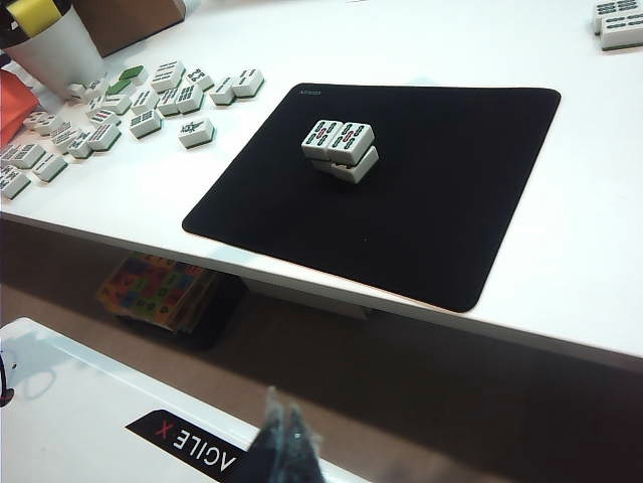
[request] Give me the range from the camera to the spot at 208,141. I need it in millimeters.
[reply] Roughly 666 mm
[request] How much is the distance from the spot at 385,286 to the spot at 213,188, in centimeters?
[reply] Roughly 28.7 cm
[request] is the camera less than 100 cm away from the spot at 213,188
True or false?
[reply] True
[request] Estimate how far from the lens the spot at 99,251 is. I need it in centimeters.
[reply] Roughly 187.0 cm
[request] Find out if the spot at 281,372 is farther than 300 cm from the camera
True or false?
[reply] False
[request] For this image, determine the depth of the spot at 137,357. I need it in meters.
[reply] Roughly 1.456 m
